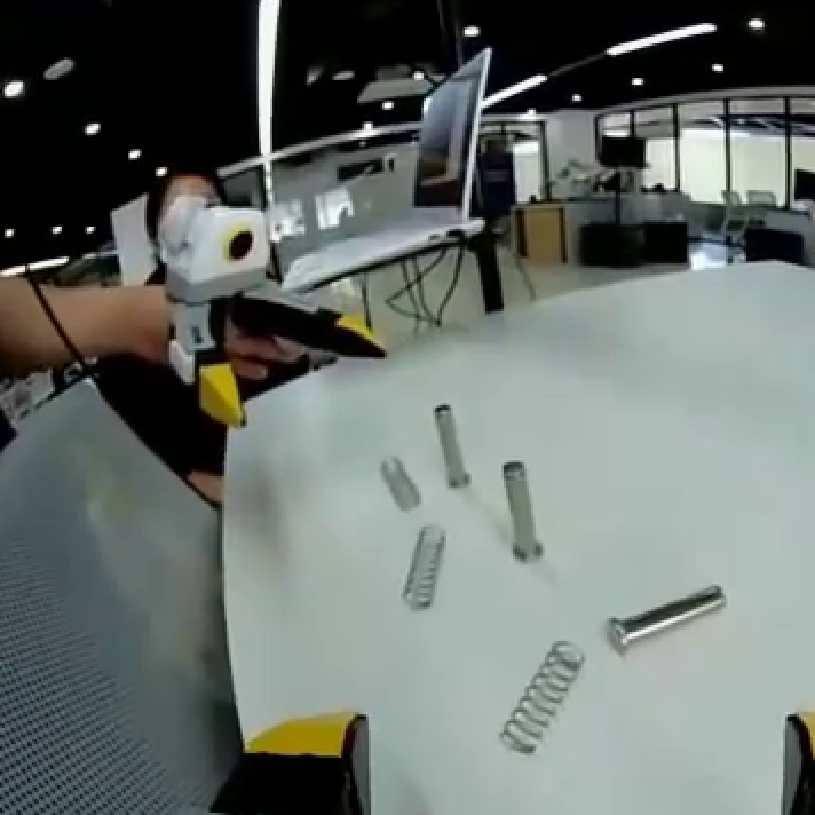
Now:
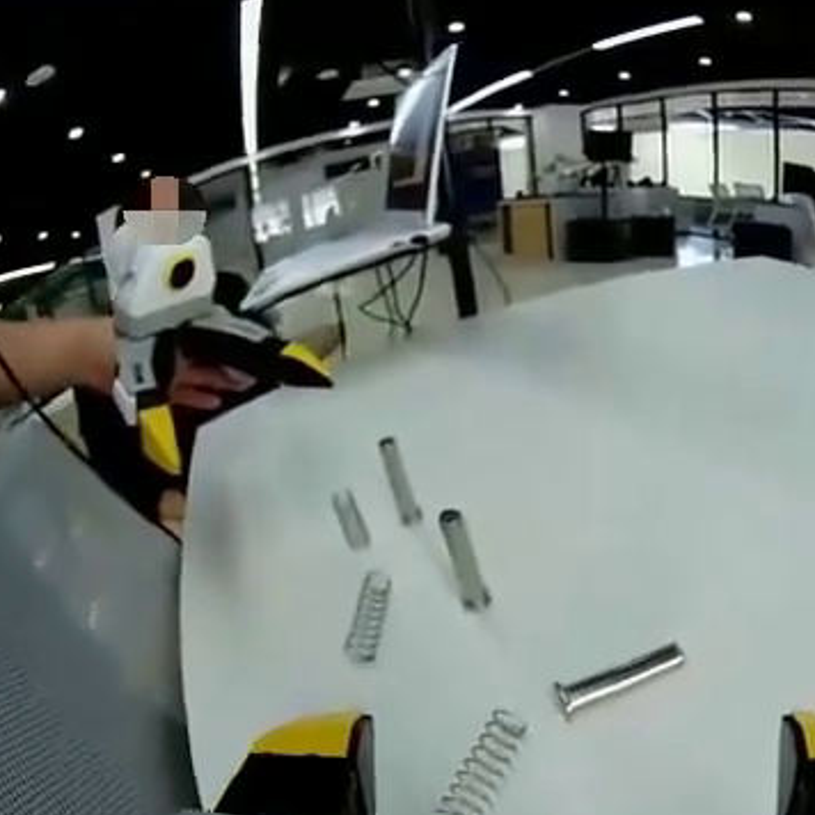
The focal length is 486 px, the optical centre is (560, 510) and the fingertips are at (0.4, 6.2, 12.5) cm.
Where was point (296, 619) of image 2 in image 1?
[349, 572]
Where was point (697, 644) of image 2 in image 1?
[735, 591]
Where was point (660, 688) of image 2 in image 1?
[705, 627]
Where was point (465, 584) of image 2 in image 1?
[519, 536]
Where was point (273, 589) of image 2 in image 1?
[323, 547]
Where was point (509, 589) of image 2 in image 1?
[559, 542]
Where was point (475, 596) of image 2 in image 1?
[527, 548]
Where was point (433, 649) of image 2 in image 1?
[487, 594]
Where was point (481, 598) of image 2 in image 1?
[533, 550]
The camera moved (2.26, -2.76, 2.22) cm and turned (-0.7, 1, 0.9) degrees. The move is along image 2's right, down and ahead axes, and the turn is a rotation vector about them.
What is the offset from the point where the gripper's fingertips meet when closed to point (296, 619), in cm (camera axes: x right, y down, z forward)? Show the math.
In image 1: (349, 572)
Lens distortion: too large to triangulate
Estimated depth ≈ 25.3 cm
Right of the camera ≈ -15.7 cm
Down from the camera ≈ 6.5 cm
Offset = (right, down, depth) - fingertips = (-15.7, 6.5, 25.3) - (0.4, 6.2, 12.5) = (-16.1, 0.3, 12.8) cm
Between the fingers? no
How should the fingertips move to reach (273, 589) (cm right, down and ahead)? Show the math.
In image 1: (323, 547)
Lens distortion: too large to triangulate
Estimated depth ≈ 27.4 cm
Right of the camera ≈ -18.7 cm
Down from the camera ≈ 5.2 cm
Offset = (right, down, depth) - fingertips = (-18.7, 5.2, 27.4) - (0.4, 6.2, 12.5) = (-19.1, -1.0, 14.9) cm
Between the fingers? no
